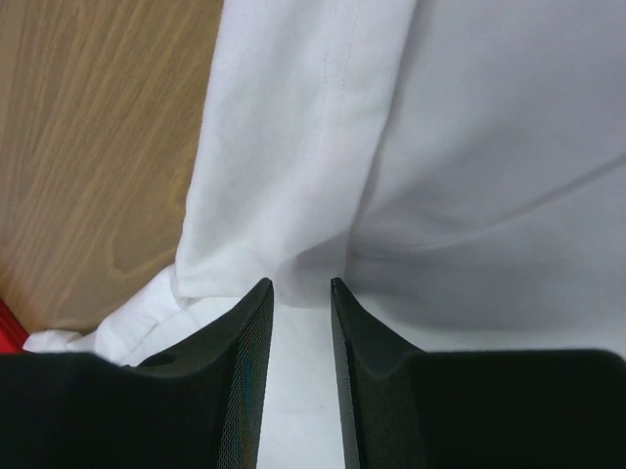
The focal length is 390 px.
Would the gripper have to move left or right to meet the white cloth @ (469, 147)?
right
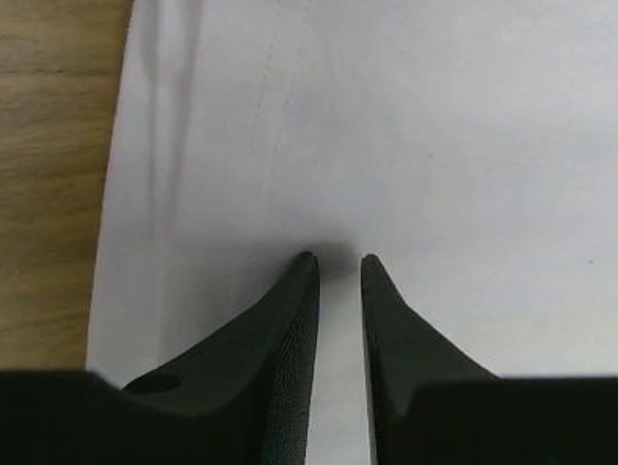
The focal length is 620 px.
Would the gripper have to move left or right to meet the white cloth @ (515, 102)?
right
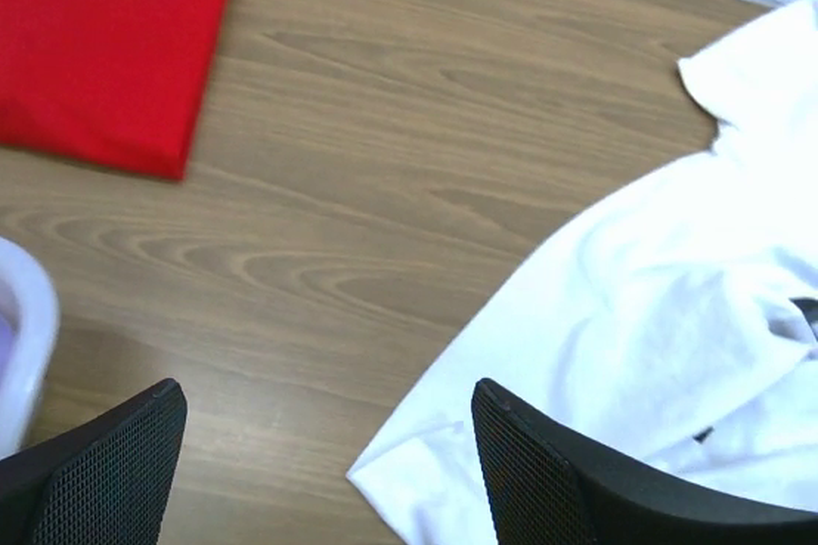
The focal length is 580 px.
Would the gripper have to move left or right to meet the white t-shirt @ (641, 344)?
right
